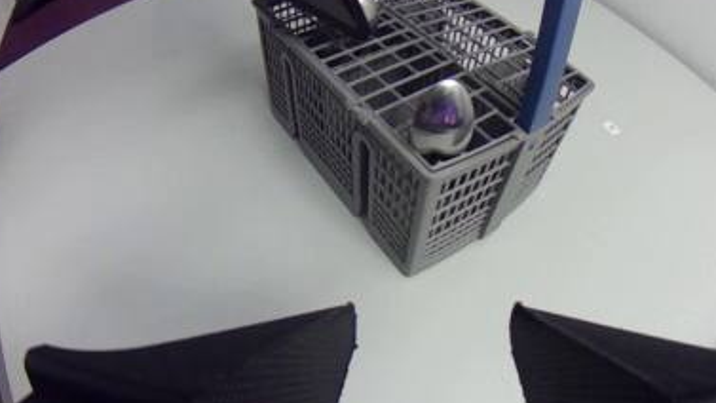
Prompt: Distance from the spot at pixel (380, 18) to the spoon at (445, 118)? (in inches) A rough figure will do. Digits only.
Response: 5

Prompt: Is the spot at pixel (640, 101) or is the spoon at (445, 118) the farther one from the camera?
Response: spot at pixel (640, 101)

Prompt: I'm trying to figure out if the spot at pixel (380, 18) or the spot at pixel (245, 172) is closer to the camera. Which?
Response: spot at pixel (380, 18)

